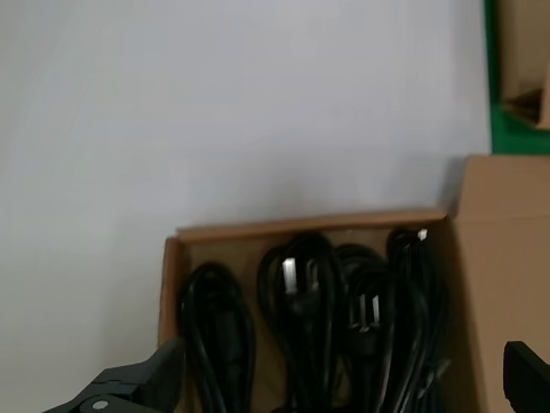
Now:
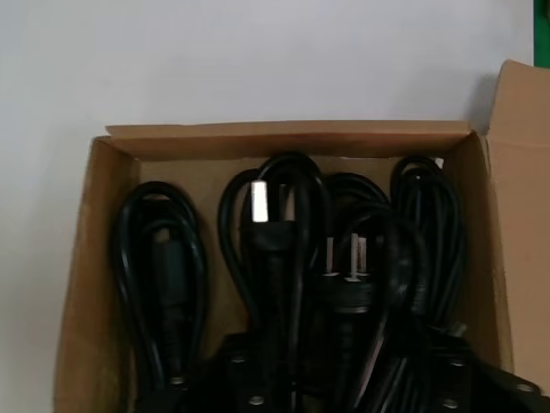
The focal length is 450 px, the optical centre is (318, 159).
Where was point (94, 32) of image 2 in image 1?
[145, 140]
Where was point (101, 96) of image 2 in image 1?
[155, 192]
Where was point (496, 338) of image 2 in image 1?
[472, 368]
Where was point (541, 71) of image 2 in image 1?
[496, 158]
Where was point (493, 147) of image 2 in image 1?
[462, 226]
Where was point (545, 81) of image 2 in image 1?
[500, 167]
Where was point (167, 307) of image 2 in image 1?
[226, 362]
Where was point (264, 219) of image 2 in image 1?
[296, 289]
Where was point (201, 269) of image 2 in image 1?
[250, 330]
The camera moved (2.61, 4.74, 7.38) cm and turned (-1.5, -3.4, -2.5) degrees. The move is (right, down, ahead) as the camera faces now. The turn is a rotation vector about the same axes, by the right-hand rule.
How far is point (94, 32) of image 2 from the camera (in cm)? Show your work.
Same point in image 1: (145, 140)
Lens distortion: small
With the camera's turn undone = (145, 140) rotated by (1.5, 3.4, 2.5) degrees = (176, 122)
Parallax in y = 122 - 32 = 90 px
Pixels from centre = 122 - 159 = -37 px
Depth = (focal length * move down - pixels from centre * move ahead) / parallax = (450 * 4.74 - (-37) * 7.38) / 90 = (2133 - (-273.06)) / 90 = 2406.06 / 90 = 26.7 cm
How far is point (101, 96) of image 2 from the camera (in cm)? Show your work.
Same point in image 1: (155, 192)
Lens distortion: small
With the camera's turn undone = (155, 192) rotated by (1.5, 3.4, 2.5) degrees = (184, 173)
Parallax in x = 184 - 101 = 83 px
Pixels from centre = 184 - 318 = -134 px
Depth = (focal length * move right - pixels from centre * move ahead) / parallax = (450 * 2.61 - (-134) * 7.38) / 83 = (1174.5 - (-988.92)) / 83 = 2163.42 / 83 = 26.1 cm
